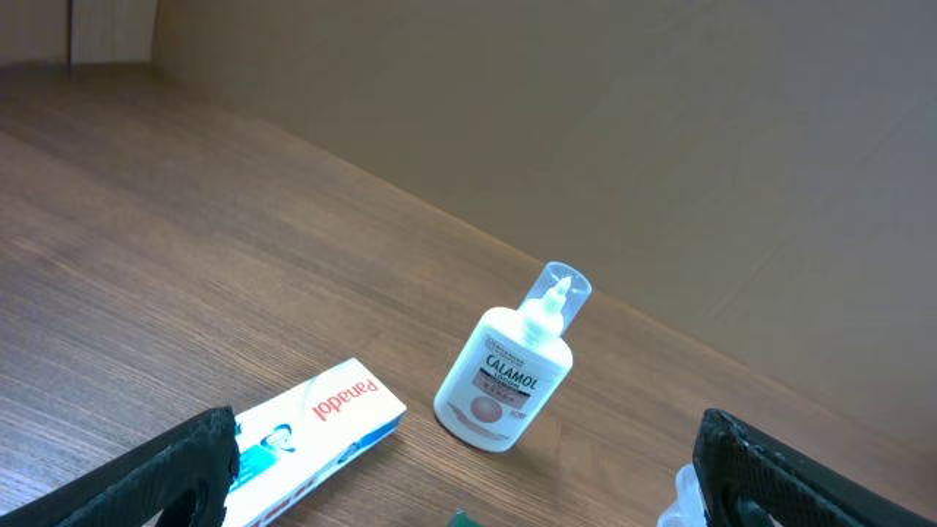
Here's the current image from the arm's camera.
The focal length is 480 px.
In 3D, how far are the fingertips from the bottle at <513, 365>? Round it.
Answer:
Around 8 inches.
